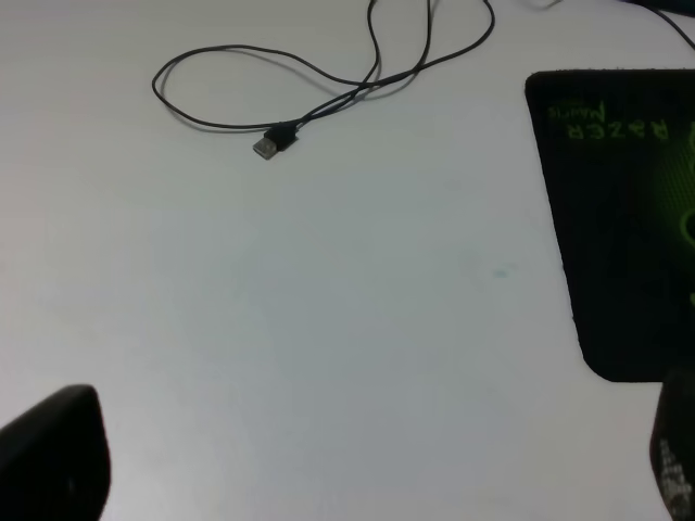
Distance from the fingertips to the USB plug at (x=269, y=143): 35.6 centimetres.
